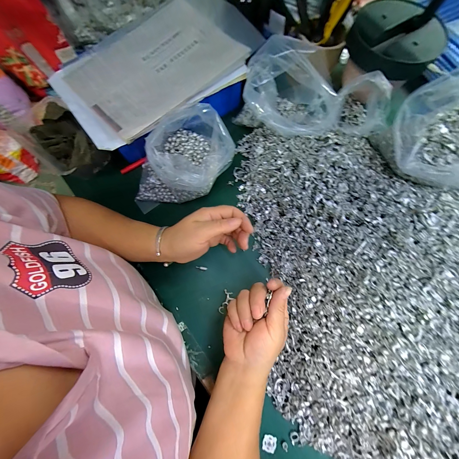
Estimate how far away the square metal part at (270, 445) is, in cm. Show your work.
Opposite edges: (269, 434), (269, 453)
Real size ~ 2.7 cm
Apparent size = 453 - 434 = 19 px
Focal length ~ 210 px
Distance from the camera = focal length * real size / apparent size = 210 * 2.7 / 19 = 29.8 cm
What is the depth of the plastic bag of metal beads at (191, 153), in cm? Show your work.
Opposite edges: (185, 106), (185, 202)
Real size ~ 17.0 cm
Apparent size = 202 - 106 = 96 px
Distance from the camera = focal length * real size / apparent size = 210 * 17.0 / 96 = 37.2 cm
